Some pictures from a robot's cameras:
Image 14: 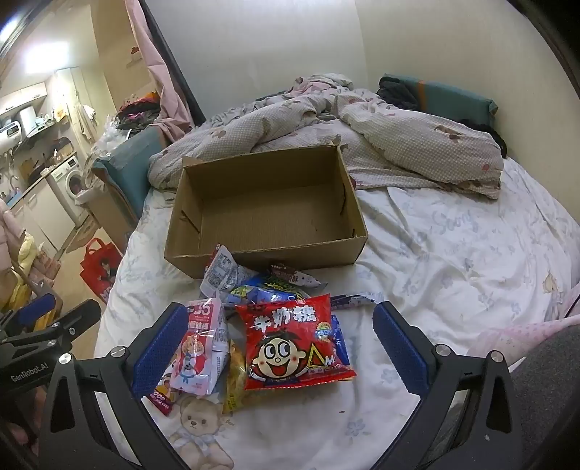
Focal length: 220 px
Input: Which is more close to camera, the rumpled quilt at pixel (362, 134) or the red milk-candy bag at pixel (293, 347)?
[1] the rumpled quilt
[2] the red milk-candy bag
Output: 2
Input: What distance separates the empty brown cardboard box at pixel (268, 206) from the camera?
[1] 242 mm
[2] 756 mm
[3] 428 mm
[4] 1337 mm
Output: 3
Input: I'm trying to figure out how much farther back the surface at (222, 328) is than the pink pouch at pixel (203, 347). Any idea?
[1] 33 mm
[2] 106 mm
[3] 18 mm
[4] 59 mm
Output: 1
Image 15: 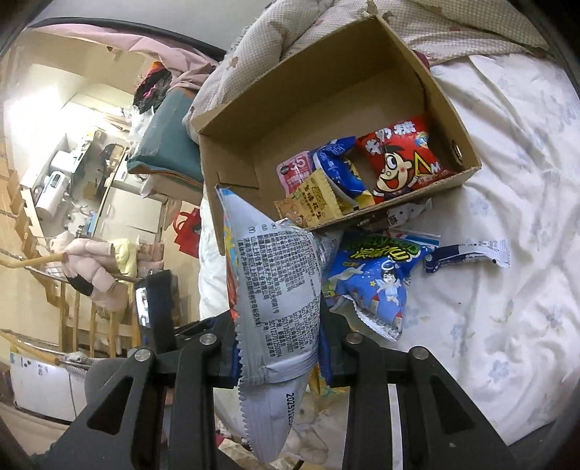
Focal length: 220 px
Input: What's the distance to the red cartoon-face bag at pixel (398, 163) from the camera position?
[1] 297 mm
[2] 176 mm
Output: 2
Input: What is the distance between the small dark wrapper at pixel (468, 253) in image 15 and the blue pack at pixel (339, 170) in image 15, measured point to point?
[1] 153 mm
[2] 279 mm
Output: 1
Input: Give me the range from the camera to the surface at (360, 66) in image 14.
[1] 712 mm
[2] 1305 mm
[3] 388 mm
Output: 2
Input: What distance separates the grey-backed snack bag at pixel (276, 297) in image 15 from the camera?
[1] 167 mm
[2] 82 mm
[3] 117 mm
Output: 2
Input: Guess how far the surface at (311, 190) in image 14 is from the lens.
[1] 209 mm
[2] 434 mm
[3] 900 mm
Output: 2
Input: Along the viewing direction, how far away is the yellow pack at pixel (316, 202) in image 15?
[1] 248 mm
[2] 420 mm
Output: 1
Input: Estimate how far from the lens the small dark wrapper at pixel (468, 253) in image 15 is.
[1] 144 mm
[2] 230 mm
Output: 1
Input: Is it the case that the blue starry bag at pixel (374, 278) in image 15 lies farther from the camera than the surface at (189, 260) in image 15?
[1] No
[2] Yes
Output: 1
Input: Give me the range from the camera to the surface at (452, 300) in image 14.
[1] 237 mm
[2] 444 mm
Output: 1
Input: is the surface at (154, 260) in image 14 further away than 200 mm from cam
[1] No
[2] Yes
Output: 2
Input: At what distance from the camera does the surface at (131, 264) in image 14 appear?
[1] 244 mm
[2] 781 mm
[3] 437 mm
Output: 3
